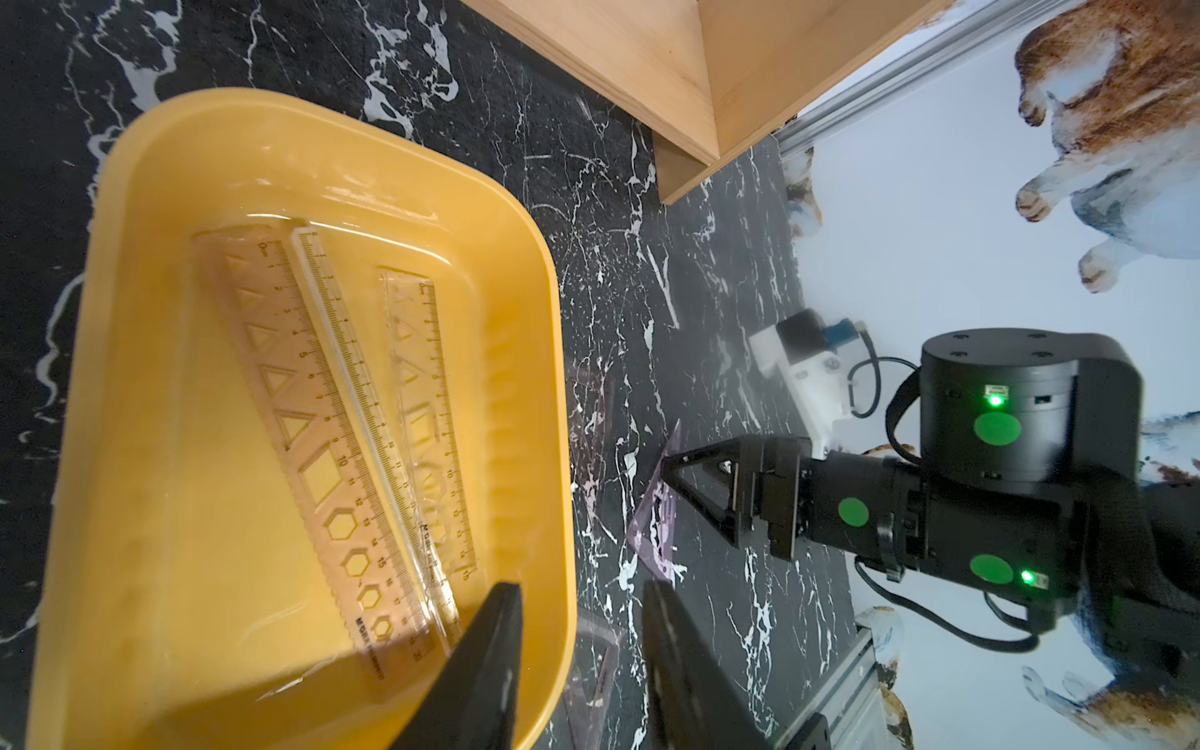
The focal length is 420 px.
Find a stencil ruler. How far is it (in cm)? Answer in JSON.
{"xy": [269, 269], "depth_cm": 19.1}
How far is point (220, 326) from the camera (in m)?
0.176
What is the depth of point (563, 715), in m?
0.258
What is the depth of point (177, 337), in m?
0.167
